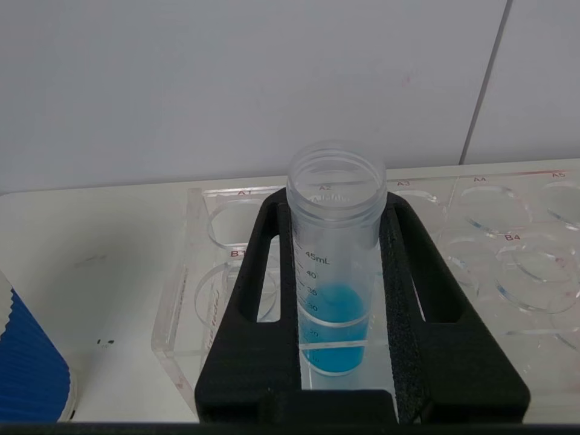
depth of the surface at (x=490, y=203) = 27.3 centimetres
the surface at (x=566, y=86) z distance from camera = 26.5 centimetres
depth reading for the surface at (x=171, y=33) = 23.3 centimetres
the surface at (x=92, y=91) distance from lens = 25.8 centimetres
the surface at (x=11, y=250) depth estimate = 27.7 centimetres
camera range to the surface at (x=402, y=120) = 28.1 centimetres
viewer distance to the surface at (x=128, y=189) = 31.8 centimetres
